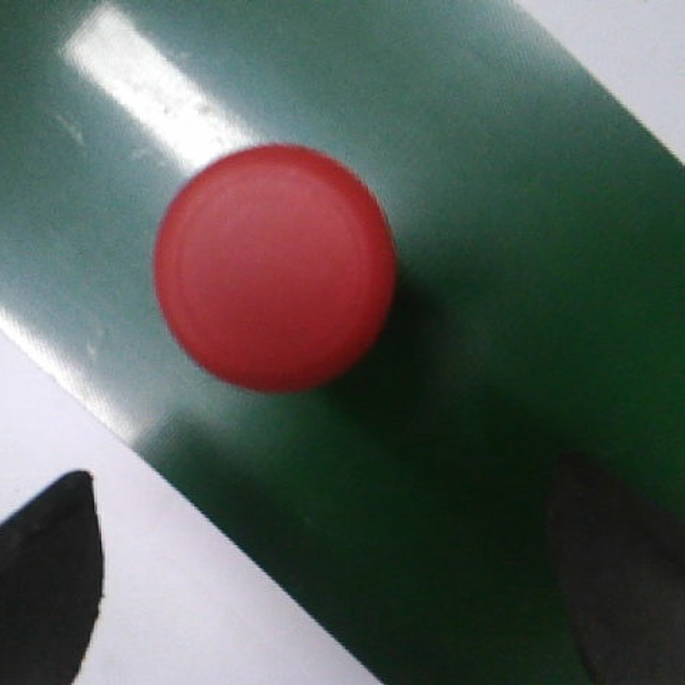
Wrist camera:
Side offset from my fingertips to the round red button? Left: 0.009 m.
What's the camera's distance to the round red button? 0.095 m.
Before grasping, in my camera's picture, do I need to go up or down to point straight at the round red button? Up.
